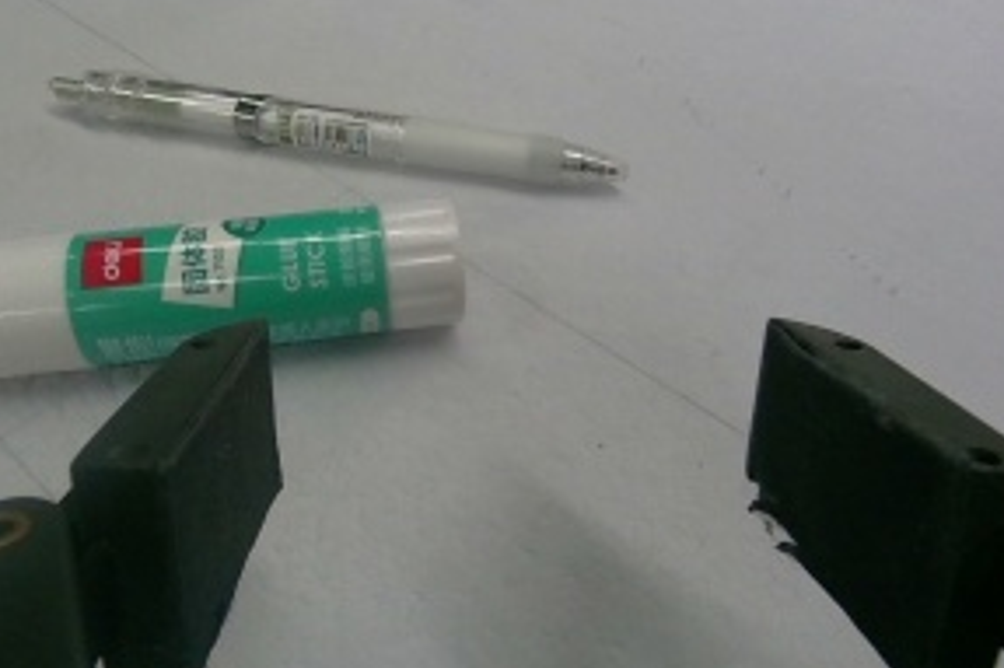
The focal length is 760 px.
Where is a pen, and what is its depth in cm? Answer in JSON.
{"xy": [425, 145], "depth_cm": 18.7}
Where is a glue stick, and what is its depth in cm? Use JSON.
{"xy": [47, 302], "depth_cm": 13.3}
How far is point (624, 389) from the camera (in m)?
0.15
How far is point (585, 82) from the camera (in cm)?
21.5
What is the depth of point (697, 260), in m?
0.17
